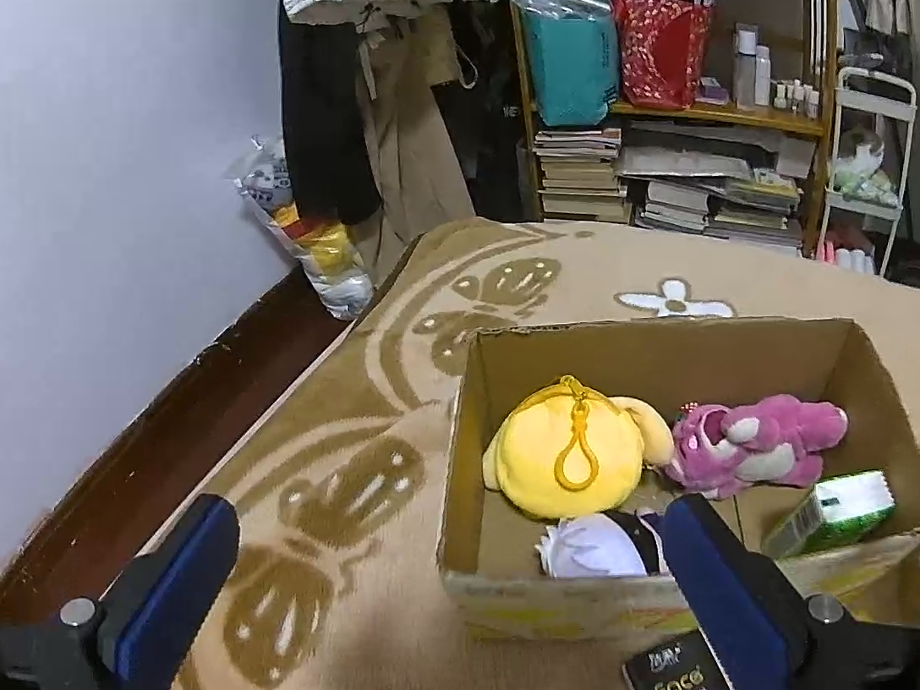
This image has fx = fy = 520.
Jaw opening for the yellow plush?
8.9 cm.
Depth to the yellow plush, please.
27.3 cm.
